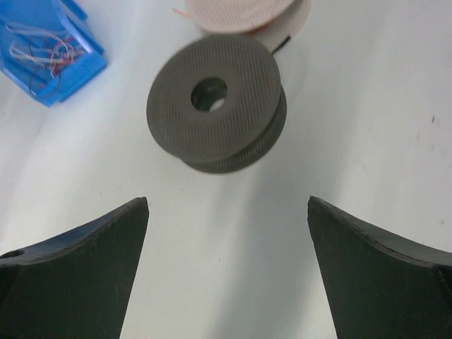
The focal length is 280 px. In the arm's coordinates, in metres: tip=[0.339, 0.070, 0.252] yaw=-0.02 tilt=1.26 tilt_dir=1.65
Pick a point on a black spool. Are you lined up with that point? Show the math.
Black spool: pixel (228, 119)
Going straight down, the gripper lands at: (284, 244)
Offset right in the image ≈ -0.052 m
Offset up in the image ≈ 0.153 m
Image right, in the arm's axes = (cos(yaw), sin(yaw)) = (cos(-0.02), sin(-0.02)) = (1.000, -0.020)
Image up, in the arm's axes = (-sin(yaw), cos(yaw)) = (0.020, 1.000)
Move = offset right × image right + offset up × image up = -0.052 × (1.000, -0.020) + 0.153 × (0.020, 1.000) = (-0.049, 0.154) m
Target = tip + move = (0.339, 0.070) + (-0.049, 0.154) = (0.290, 0.224) m
Length of the move = √((-0.049)² + 0.154²) = 0.162 m
Lined up (within 0.02 m)? 0.162 ≥ 0.02, so no
